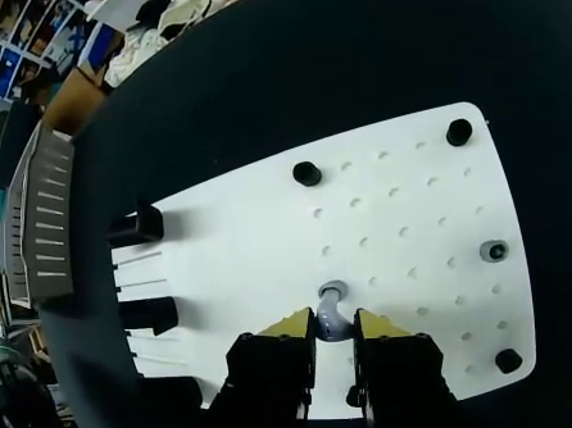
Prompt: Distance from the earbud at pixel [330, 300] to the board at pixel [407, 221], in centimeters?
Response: 5.4cm.

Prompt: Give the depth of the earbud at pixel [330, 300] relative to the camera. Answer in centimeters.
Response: 10.3cm.

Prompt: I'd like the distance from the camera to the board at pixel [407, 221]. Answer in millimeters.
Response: 120mm.

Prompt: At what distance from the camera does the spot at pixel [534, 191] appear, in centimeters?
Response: 9.8cm.

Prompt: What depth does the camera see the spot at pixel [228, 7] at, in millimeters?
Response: 210mm.

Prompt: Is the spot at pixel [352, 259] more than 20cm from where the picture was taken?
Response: No.

